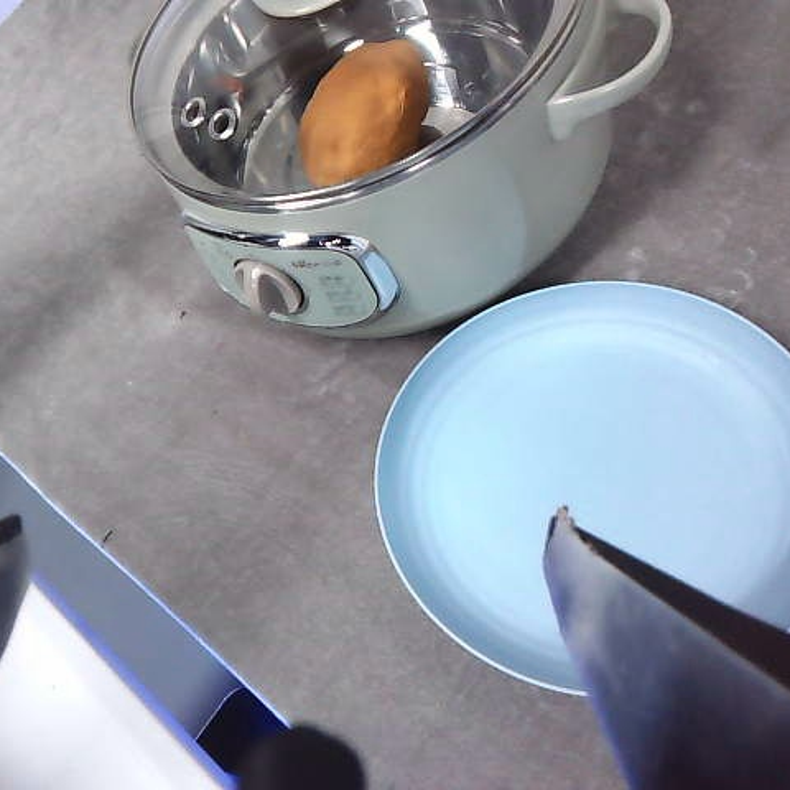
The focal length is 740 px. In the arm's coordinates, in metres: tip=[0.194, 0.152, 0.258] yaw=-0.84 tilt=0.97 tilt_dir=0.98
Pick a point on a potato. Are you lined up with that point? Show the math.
Potato: at (362, 107)
Where the gripper would land if lowered vertically: (471, 731)
Error right in the picture: about -0.007 m
Error up in the picture: about 0.289 m
Picture right, in the arm's axes = (cos(yaw), sin(yaw)) = (cos(-0.84), sin(-0.84)) = (0.667, -0.745)
Picture up, in the arm's axes = (-sin(yaw), cos(yaw)) = (0.745, 0.667)
Move = error right * picture right + error up * picture up = -0.007 * (0.667, -0.745) + 0.289 * (0.745, 0.667) = (0.211, 0.198) m
Goal = tip + move = (0.194, 0.152) + (0.211, 0.198) = (0.405, 0.350) m
Length of the move = sqrt(0.211^2 + 0.198^2) = 0.289 m
Lined up (within 0.02 m)? 0.289 >= 0.02, so no
